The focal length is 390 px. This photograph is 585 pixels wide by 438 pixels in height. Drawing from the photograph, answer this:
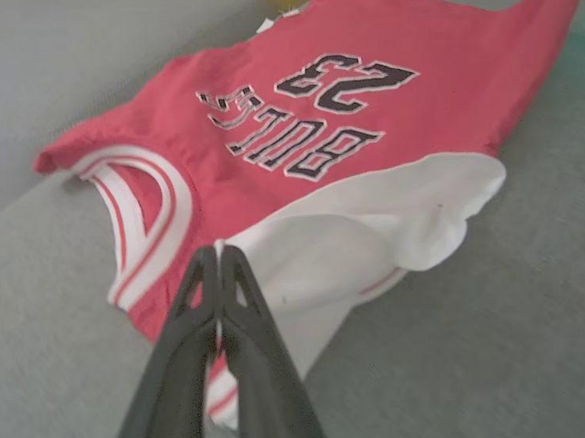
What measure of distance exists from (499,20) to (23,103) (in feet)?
1.828

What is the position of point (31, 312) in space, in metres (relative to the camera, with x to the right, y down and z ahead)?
(-0.154, 0.056, 0.202)

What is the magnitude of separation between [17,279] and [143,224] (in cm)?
9.5

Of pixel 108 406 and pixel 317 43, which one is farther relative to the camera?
pixel 317 43

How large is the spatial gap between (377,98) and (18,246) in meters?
0.287

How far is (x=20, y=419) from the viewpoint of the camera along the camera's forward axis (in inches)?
6.28

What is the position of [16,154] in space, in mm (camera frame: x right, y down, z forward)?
(-366, -88, 453)

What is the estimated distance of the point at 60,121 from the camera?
453 millimetres

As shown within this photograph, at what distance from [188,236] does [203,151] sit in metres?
0.071

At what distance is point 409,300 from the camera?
19.5 cm

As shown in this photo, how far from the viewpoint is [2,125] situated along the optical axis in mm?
464

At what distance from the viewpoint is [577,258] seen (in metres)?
0.212

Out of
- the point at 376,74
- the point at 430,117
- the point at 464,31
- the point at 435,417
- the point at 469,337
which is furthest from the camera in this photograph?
the point at 464,31

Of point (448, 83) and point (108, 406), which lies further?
point (448, 83)

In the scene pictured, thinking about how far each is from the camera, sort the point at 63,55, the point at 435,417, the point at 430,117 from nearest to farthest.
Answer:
1. the point at 435,417
2. the point at 430,117
3. the point at 63,55

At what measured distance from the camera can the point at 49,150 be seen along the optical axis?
0.259 meters

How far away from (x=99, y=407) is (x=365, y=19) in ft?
1.354

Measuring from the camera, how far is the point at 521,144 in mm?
265

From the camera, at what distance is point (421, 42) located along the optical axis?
0.358 metres

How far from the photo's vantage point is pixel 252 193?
0.234m

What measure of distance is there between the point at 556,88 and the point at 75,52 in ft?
1.923

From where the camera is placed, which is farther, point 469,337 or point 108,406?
point 469,337

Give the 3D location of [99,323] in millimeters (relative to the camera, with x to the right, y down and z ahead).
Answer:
(-104, 57, 192)
